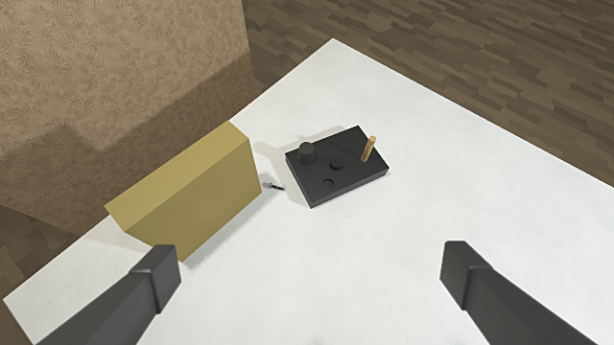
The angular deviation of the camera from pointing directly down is 29 deg.
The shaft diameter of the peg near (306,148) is 0.02m.
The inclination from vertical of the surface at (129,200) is 90 deg.
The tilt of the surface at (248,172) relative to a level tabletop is 90 deg.
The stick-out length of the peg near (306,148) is 0.03m.
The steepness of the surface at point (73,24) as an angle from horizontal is 90 deg.
